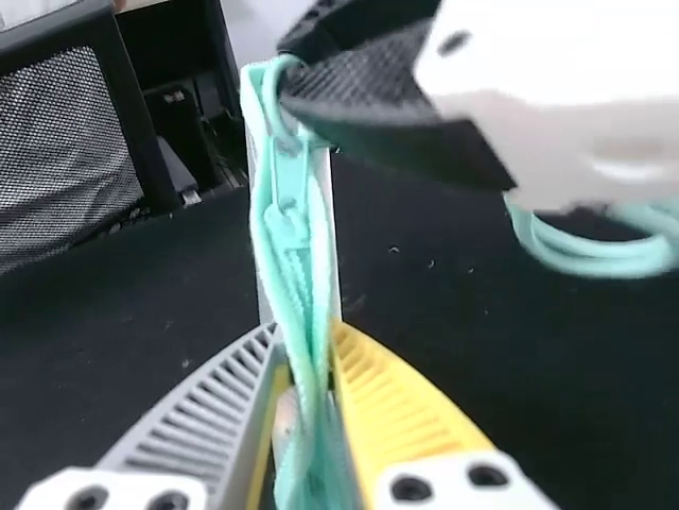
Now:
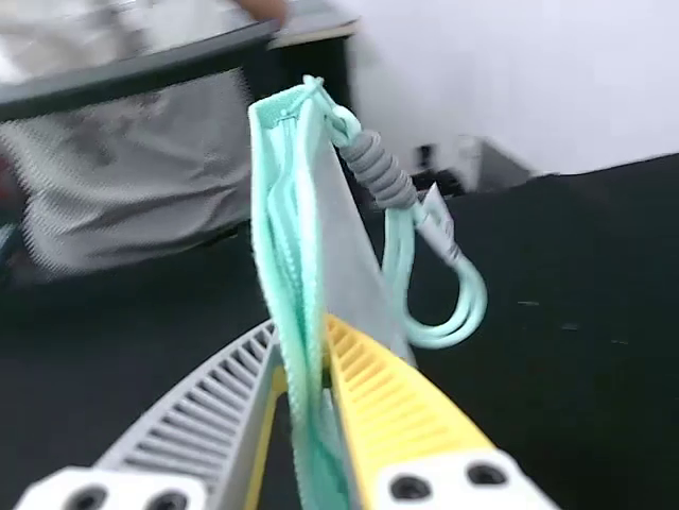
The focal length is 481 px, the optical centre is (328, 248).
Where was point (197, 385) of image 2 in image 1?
on the gripper
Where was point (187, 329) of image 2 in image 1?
[37, 335]
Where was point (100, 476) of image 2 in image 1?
on the gripper
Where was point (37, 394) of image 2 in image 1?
out of view
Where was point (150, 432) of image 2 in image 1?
on the gripper
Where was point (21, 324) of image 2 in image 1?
out of view
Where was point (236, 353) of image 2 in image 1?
on the gripper
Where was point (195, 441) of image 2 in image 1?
on the gripper
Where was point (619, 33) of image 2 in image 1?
out of view
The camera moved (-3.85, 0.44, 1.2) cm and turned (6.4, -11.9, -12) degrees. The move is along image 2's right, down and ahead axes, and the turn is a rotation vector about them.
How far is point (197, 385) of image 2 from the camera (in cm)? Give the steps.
In image 1: it moves with the camera, so can't triangulate
Depth by eye ≈ 9.7 cm
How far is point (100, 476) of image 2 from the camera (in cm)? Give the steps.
In image 1: it moves with the camera, so can't triangulate
Depth by eye ≈ 7.2 cm
